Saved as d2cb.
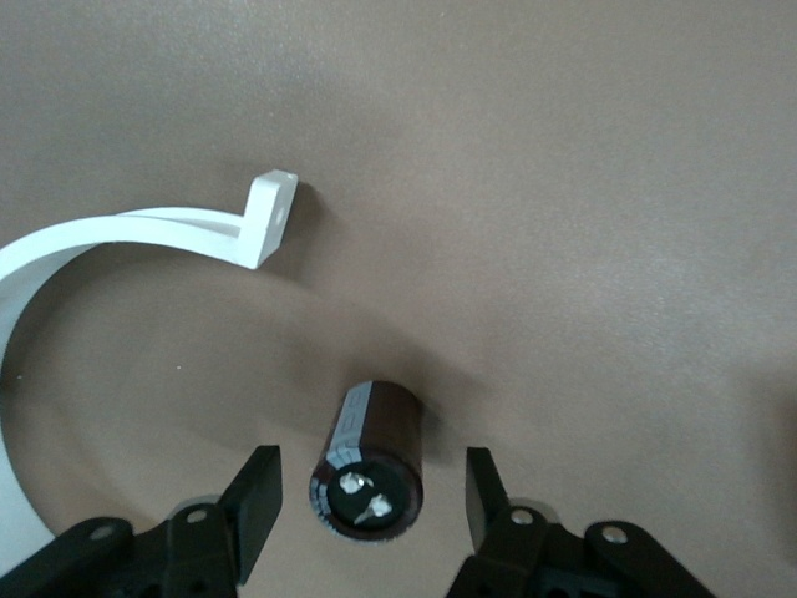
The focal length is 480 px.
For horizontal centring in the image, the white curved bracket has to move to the right.
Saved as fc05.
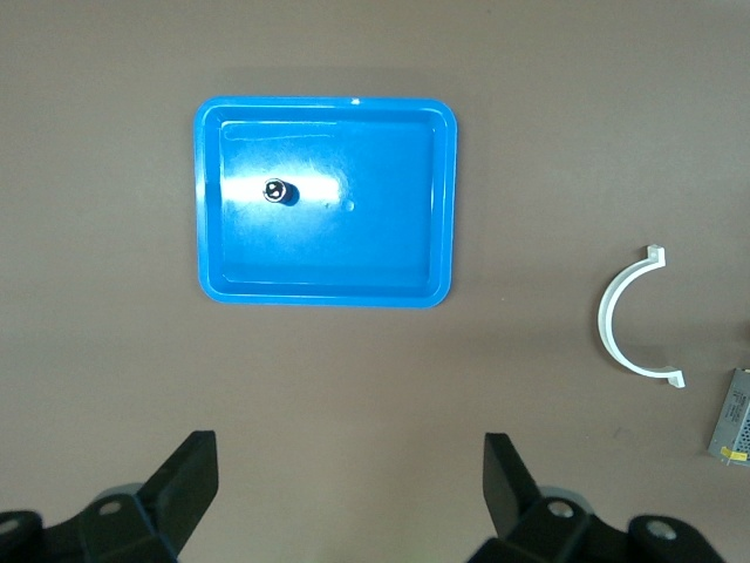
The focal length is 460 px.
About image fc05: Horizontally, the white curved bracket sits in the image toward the right.
